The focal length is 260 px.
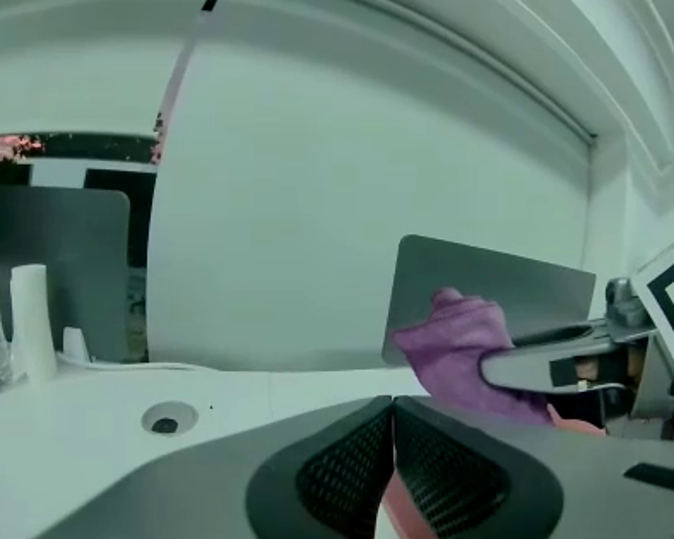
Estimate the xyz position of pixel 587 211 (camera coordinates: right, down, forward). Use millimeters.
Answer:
(1266, -313, 931)

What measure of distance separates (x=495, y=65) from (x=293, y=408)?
118.1 cm

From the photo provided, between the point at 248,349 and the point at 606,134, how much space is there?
1.848m

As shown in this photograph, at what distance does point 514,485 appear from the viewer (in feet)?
0.132

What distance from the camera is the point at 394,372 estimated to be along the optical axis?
0.448 m

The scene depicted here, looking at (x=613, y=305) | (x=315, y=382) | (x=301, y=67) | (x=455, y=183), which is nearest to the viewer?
(x=613, y=305)

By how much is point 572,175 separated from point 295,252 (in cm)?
129.3

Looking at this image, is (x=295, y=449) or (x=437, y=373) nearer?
(x=295, y=449)

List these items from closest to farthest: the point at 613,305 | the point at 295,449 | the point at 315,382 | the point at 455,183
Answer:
the point at 295,449, the point at 613,305, the point at 315,382, the point at 455,183

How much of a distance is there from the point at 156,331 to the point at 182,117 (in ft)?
1.675

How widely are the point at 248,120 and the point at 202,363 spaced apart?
0.605 metres

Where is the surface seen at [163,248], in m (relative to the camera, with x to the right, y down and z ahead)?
(-0.410, -0.048, 0.575)

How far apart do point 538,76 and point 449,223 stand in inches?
30.52

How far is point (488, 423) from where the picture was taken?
72 millimetres

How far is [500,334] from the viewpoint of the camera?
18.0 cm

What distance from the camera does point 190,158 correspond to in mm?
562

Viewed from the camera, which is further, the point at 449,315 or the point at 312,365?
the point at 312,365

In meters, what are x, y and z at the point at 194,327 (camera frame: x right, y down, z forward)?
(-0.354, 0.140, 0.610)

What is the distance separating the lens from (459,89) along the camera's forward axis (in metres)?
0.690

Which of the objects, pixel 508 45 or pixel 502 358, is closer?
pixel 502 358

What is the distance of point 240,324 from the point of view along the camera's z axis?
635 mm

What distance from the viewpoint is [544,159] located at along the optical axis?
81.8 cm

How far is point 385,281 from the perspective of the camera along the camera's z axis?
71.2cm
